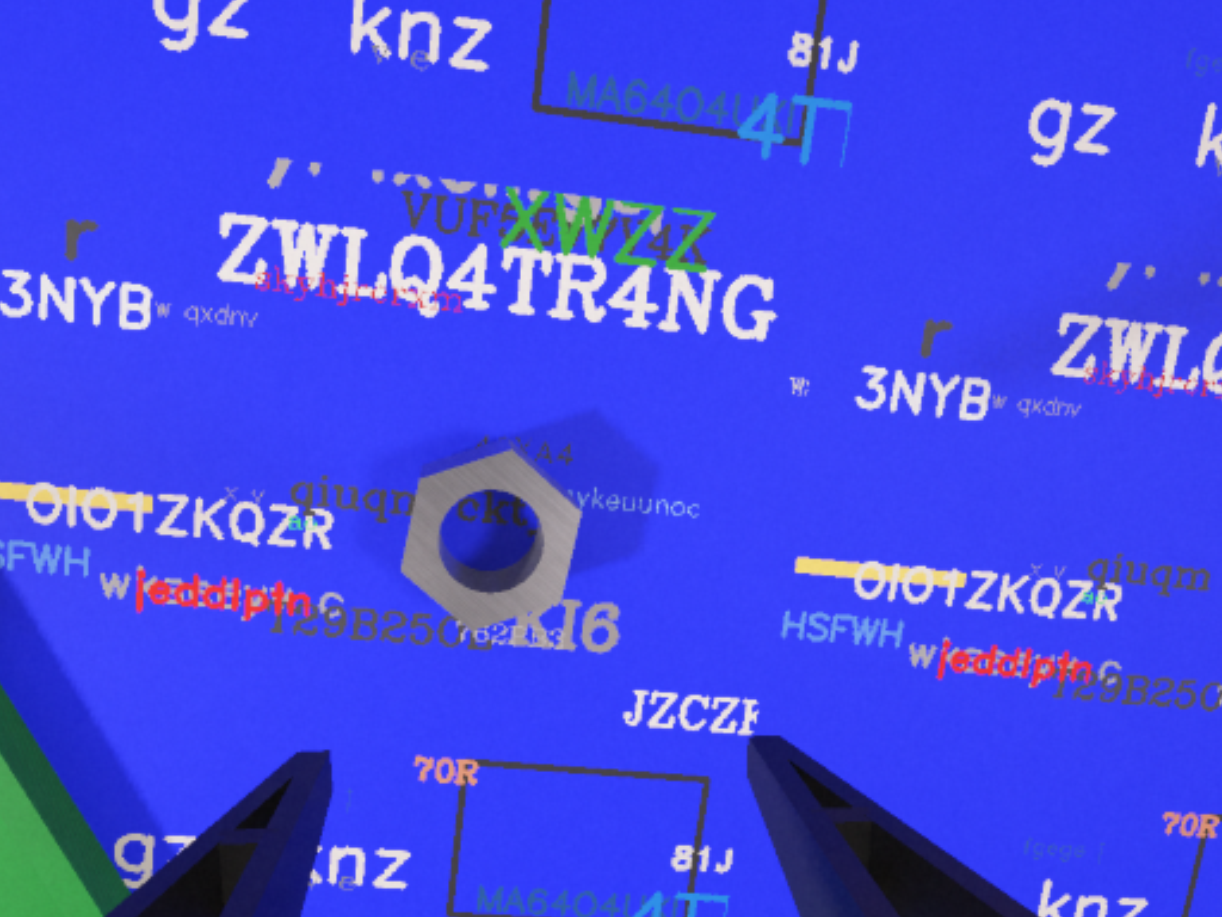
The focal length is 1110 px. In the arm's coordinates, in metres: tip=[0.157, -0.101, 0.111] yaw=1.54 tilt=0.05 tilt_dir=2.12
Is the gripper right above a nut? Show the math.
Nut: at (500, 586)
Where the gripper would land: (505, 554)
Error right in the image ~ -0.002 m
Error up in the image ~ -0.004 m
Image right, in the arm's axes = (cos(yaw), sin(yaw)) = (cos(1.54), sin(1.54)) = (0.031, 1.000)
Image up, in the arm's axes = (-sin(yaw), cos(yaw)) = (-1.000, 0.031)
Move = error right * image right + error up * image up = -0.002 * (0.031, 1.000) + (-0.004) * (-1.000, 0.031) = (0.004, -0.002) m
New position = tip + move = (0.157, -0.101) + (0.004, -0.002) = (0.161, -0.103) m
Length of the move = sqrt(0.004**2 + (-0.002)**2) = 0.004 m
Lined up (within 0.02 m)? 0.004 < 0.02, so yes
